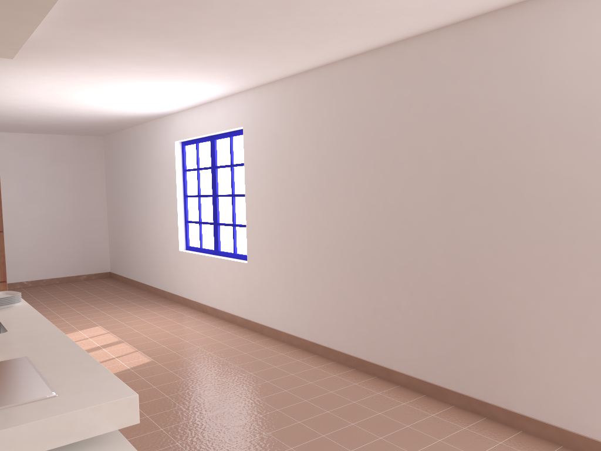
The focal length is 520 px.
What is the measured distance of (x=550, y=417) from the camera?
117 inches

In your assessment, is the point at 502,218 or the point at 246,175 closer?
the point at 502,218

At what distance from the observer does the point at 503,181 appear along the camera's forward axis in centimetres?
312

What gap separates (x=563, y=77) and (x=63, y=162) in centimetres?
806

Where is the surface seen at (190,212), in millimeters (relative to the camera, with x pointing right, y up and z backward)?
(-1473, 177, -6965)

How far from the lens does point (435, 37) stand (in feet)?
11.3

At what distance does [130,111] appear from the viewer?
254 inches

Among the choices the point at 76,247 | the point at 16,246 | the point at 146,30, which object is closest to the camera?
the point at 146,30

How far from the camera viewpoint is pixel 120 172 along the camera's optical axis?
8575 millimetres

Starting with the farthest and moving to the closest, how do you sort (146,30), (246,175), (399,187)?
(246,175)
(399,187)
(146,30)

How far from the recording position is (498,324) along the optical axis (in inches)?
126

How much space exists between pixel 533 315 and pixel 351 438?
1.28 meters

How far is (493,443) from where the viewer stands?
296 cm

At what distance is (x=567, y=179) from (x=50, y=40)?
3314 mm

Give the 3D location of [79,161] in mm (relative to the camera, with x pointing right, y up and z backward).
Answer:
(-3789, 1102, -8925)

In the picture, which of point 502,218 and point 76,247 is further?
point 76,247

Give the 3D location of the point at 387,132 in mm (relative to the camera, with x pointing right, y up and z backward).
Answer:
(637, 685, -3832)

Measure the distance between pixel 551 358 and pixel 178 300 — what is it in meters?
5.08

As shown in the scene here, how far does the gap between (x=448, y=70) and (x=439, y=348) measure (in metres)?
1.86

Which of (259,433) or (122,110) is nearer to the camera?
(259,433)

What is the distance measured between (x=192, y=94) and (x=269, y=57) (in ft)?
5.46

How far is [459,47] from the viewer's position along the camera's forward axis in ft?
10.8

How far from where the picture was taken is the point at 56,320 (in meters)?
6.18
